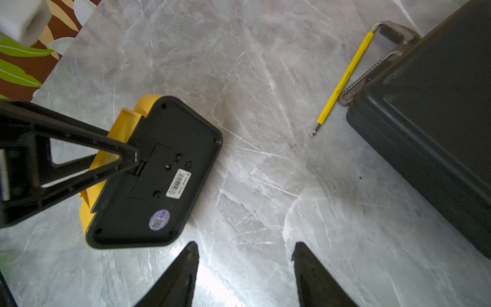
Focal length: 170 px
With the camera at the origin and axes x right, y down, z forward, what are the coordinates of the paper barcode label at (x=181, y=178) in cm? (-7.9, 3.0, 21.6)
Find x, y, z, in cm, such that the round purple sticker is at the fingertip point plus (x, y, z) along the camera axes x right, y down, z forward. (-10.3, 2.5, 11.3)
